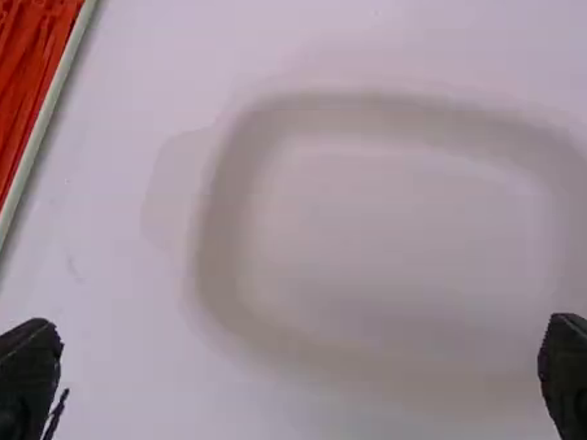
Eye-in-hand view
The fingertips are 163 mm off the tabletop.
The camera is 263 mm above the tabletop.
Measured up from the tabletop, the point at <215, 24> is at 0 mm.
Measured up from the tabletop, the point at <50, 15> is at 15 mm.
